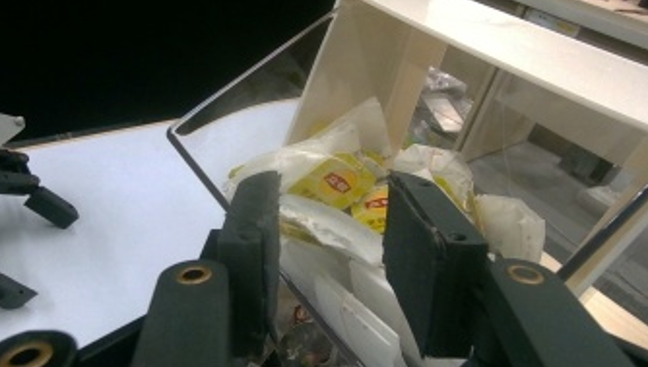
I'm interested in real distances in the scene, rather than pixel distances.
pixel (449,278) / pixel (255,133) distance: 12.6 cm
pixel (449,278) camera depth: 7.5 cm
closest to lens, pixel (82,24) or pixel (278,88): pixel (278,88)
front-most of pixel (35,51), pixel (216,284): pixel (216,284)
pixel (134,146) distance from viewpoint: 47.0 cm
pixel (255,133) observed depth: 18.3 cm
